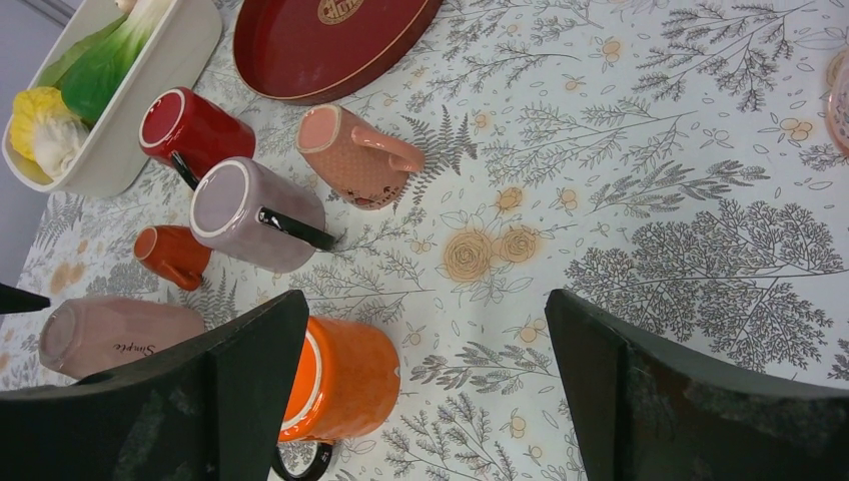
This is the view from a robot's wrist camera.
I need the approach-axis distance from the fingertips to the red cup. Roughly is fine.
29 centimeters.
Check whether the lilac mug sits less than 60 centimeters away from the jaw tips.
Yes.
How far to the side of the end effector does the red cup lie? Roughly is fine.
For the red cup: 24 centimeters left.
